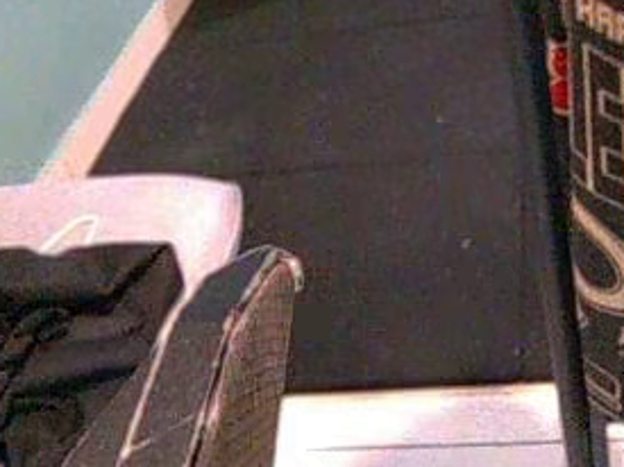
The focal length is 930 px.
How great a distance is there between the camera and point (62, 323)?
2.619 feet

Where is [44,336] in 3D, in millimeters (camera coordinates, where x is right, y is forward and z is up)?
(-213, 784, -81)

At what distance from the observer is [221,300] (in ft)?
0.312

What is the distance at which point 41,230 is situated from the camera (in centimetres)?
97.7

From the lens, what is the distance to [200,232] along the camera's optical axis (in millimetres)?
932

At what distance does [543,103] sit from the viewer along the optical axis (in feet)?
1.179

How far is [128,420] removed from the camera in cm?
8.1

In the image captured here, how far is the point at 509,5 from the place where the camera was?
13.23 inches

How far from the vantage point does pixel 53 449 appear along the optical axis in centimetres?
75.0

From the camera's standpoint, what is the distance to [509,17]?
339 mm
